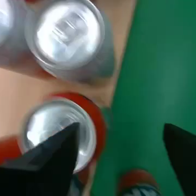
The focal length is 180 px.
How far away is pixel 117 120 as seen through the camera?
280 millimetres

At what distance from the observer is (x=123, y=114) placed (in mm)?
279

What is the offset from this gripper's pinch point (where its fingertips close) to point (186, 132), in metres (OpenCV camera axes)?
(0.031, -0.002, -0.020)

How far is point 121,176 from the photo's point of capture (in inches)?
10.93

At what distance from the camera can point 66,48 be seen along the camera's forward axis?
0.124 m

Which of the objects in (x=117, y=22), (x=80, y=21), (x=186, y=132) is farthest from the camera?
(x=117, y=22)

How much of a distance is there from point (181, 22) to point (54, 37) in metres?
0.231

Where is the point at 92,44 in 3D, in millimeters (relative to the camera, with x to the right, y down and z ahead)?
(-4, -37, 122)

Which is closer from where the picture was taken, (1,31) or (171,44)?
(1,31)

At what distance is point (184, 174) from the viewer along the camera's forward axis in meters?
0.080

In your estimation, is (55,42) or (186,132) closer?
(186,132)

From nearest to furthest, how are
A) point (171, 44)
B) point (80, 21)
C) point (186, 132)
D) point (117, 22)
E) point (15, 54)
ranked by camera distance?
point (186, 132)
point (80, 21)
point (15, 54)
point (117, 22)
point (171, 44)

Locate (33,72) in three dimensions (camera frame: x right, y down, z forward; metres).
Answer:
(-0.070, -0.027, 0.195)

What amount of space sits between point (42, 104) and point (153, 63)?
20.4cm

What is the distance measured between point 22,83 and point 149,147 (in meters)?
0.215

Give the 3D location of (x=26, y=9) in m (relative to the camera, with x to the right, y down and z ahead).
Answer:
(-0.057, -0.071, 0.144)

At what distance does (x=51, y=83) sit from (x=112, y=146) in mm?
135

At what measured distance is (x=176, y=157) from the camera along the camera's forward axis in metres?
0.087

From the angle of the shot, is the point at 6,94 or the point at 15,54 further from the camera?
the point at 6,94

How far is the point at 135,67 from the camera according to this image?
27.9 centimetres

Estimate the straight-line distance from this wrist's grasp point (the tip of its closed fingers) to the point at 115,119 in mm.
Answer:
173

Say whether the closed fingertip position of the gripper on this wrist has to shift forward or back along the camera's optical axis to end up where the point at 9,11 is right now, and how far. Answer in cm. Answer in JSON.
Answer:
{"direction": "forward", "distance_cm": 2.4}

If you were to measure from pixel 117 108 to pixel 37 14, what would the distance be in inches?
7.31

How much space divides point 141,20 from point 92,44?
0.194 m

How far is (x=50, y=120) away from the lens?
12.4 centimetres

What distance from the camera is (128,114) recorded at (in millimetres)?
279

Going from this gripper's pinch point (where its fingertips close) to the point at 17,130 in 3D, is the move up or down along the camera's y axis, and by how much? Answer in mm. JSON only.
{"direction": "down", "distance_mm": 27}
